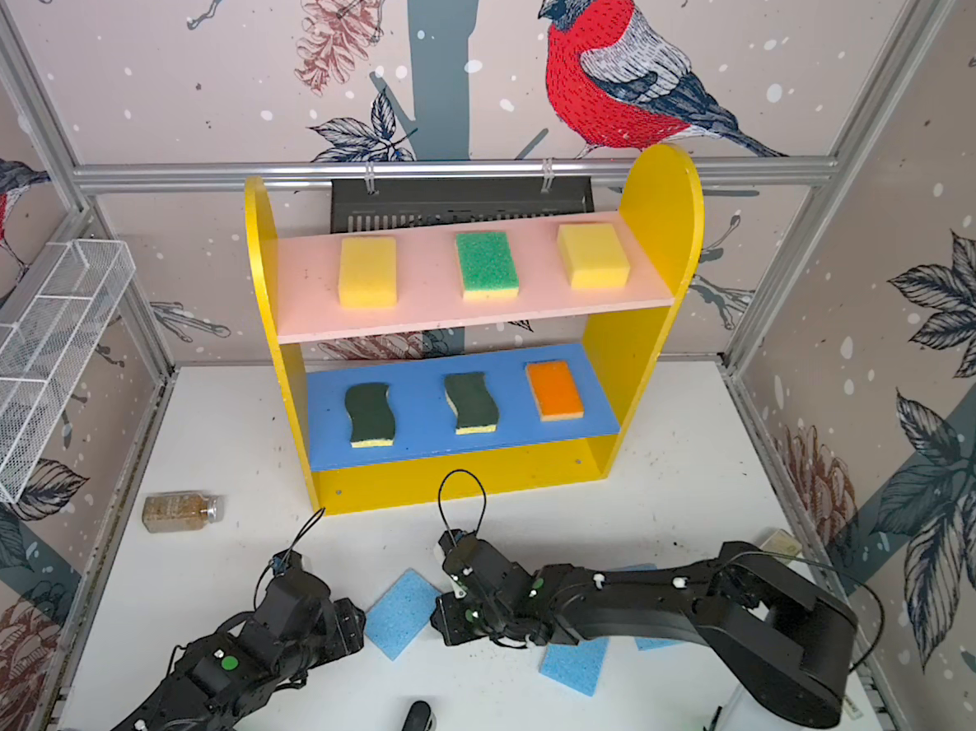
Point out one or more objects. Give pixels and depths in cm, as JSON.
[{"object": "green yellow sponge", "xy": [488, 273], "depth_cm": 73.9}, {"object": "orange sponge", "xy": [557, 397], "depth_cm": 96.7}, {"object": "pink upper shelf board", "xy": [427, 280], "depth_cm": 75.8}, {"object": "black vent panel", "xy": [357, 206], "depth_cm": 95.6}, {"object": "yellow shelf frame", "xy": [674, 217], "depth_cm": 68.5}, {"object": "blue lower shelf board", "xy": [417, 398], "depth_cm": 97.9}]
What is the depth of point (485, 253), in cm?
76.8
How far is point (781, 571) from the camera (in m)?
0.501
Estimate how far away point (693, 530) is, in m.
0.971
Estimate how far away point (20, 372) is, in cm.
78.4
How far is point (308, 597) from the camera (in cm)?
63.7
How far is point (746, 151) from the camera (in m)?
0.945
